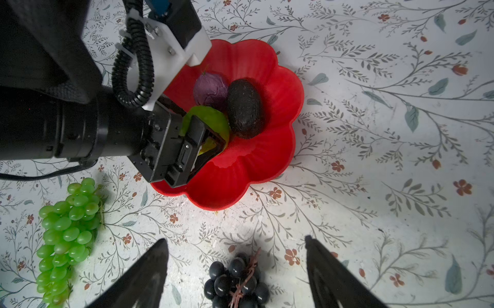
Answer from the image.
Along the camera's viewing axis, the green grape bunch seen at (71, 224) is twenty-seven centimetres out.
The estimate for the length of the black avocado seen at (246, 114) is eight centimetres.
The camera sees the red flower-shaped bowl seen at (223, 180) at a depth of twenty-six centimetres.
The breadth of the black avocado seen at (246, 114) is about five centimetres.
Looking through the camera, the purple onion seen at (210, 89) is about twenty-six centimetres away.
